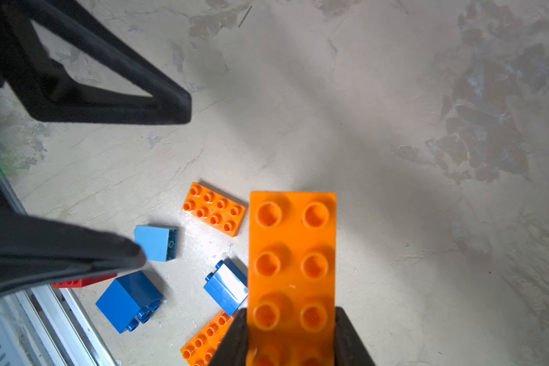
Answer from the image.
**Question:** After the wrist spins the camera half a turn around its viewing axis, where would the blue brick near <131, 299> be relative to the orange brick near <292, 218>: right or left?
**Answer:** right

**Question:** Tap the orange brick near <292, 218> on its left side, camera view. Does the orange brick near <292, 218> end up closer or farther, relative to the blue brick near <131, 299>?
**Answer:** farther

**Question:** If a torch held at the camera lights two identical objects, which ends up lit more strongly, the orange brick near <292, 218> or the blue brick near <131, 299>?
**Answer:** the orange brick

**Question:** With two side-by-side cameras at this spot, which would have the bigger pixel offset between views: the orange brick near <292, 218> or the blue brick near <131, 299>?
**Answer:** the orange brick

